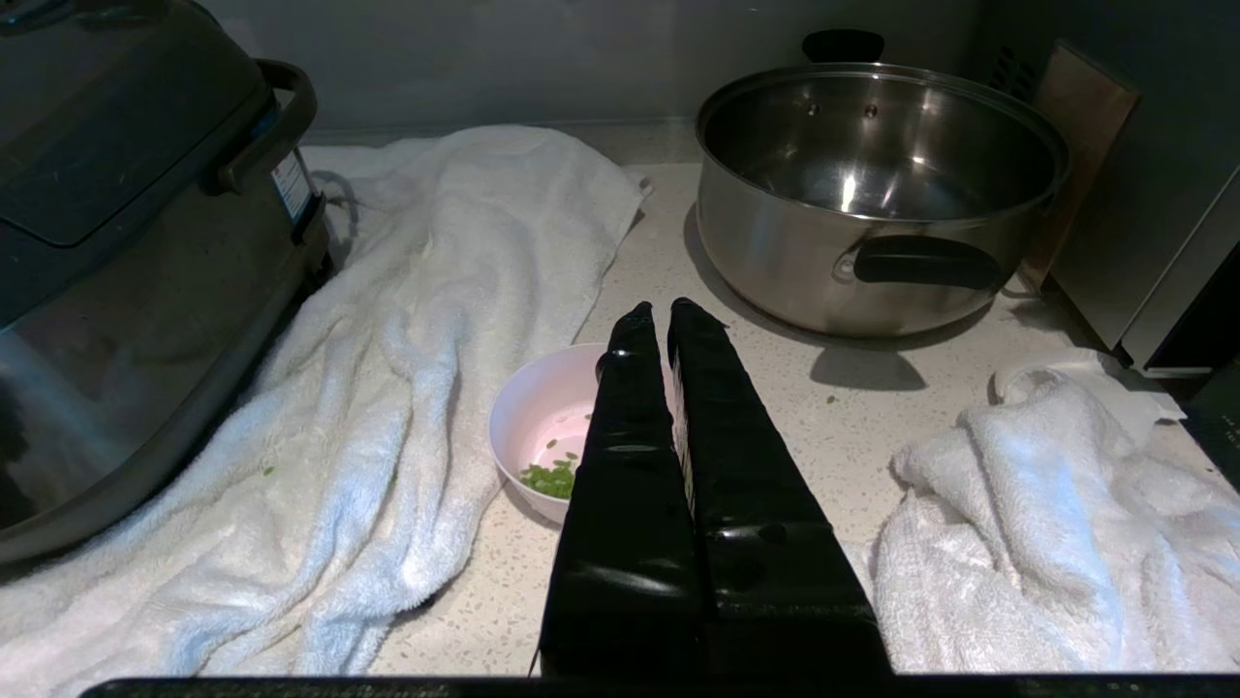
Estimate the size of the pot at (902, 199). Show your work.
Actual size ≈ 20.4 cm
Edge pixels: (697, 199), (1050, 199)
Apparent size = 1050 - 697 = 353 px
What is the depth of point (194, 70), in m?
0.339
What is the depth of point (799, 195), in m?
0.492
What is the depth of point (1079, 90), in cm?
39.7
